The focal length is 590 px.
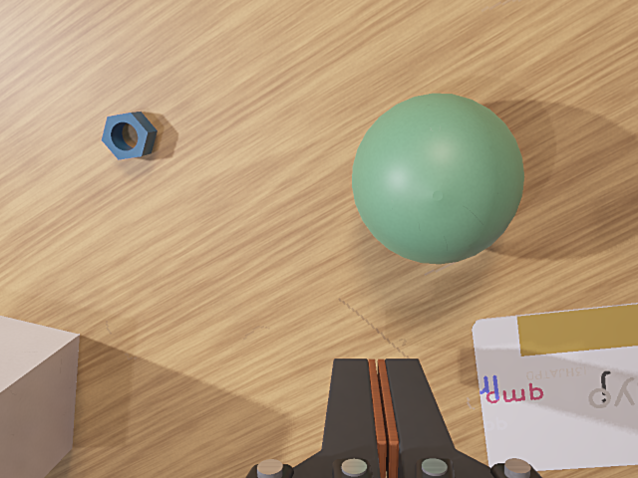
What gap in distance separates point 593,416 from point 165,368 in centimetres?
13.9

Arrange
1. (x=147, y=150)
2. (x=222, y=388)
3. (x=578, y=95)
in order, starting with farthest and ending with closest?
1. (x=222, y=388)
2. (x=147, y=150)
3. (x=578, y=95)

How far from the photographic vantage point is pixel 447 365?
0.604ft

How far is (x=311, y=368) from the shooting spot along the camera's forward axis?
7.59 inches

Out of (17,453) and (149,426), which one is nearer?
(17,453)

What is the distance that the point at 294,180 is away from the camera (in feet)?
0.582

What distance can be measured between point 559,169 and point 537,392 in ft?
0.228

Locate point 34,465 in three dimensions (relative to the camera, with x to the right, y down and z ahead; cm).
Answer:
(-9.1, 7.3, 19.4)

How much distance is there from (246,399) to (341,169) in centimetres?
8.5

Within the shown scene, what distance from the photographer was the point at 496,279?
174 mm

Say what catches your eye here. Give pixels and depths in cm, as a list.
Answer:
- card [629, 382]: 17.4 cm
- ball [438, 178]: 12.8 cm
- nut [117, 138]: 18.0 cm

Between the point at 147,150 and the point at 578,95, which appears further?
the point at 147,150

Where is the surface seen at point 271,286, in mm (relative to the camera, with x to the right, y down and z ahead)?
(-15, 15, 188)

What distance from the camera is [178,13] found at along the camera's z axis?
17.1 centimetres

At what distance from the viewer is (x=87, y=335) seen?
20.4 centimetres

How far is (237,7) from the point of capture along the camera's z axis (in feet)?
0.549

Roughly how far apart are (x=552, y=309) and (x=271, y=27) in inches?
4.56

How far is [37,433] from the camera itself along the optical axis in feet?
0.630
